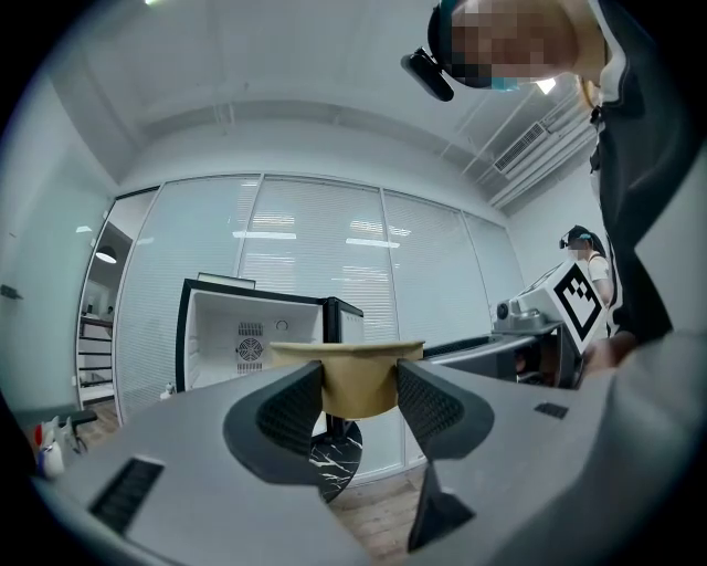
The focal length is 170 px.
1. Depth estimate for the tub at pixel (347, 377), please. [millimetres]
about 91 millimetres
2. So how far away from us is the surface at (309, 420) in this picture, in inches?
about 3.0 inches
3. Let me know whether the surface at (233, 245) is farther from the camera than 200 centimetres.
nope
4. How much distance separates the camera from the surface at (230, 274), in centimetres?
about 92.0 centimetres
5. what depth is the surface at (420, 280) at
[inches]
about 51.1 inches
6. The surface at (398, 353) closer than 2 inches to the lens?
nope
